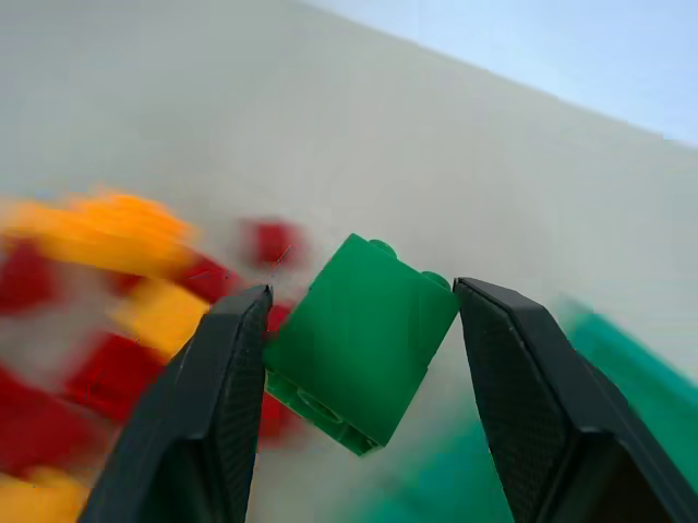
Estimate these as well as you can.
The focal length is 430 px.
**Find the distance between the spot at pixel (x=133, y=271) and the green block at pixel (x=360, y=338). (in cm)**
14.4 centimetres.

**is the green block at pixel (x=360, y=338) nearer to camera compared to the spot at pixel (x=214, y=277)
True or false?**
True.

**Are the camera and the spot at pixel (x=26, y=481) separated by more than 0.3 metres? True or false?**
False.

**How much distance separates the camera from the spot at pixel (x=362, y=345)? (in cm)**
9.3 centimetres.

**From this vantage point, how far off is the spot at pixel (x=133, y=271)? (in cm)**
19.7 centimetres.

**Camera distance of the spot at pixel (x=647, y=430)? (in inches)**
2.3 inches.

